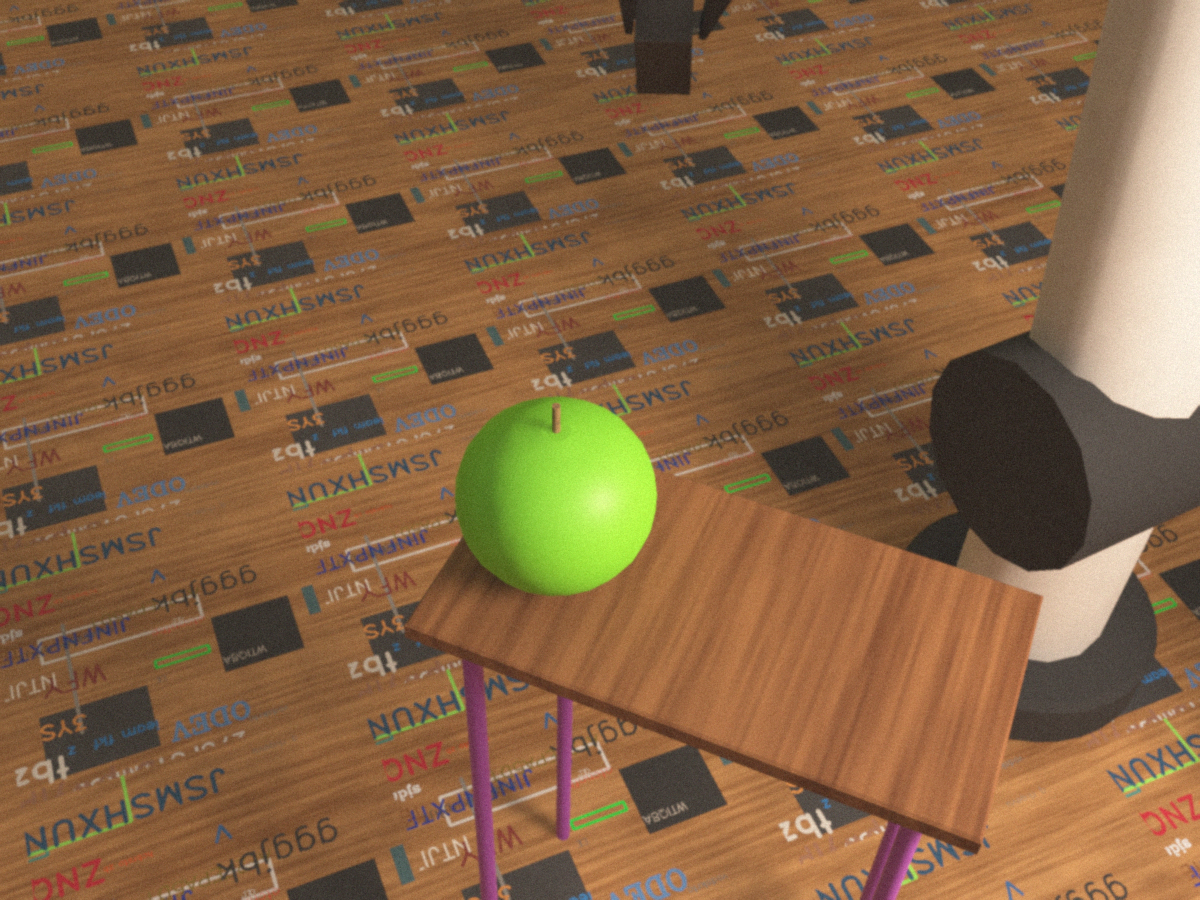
Say how far pixel <447, 708> is from the box at <663, 46>. In centimetres, please.
Answer:
42.9cm.
Say how far pixel <726, 724> is from pixel <1, 679>. In centimetres, please.
Answer:
47.5cm.
Say how far pixel <181, 311> is from pixel <1063, 523>. In centimetres, please.
Answer:
60.0cm.
Say how far pixel <419, 667> is from pixel <1096, 562>. In centimetres, please.
Answer:
34.7cm.
Pick the farther one: pixel <447, 708> or pixel <726, 724>.
Answer:
Pixel <447, 708>.
For this image, determine the depth of pixel <1063, 523>. In centimetres, please.
Answer:
58.4cm.
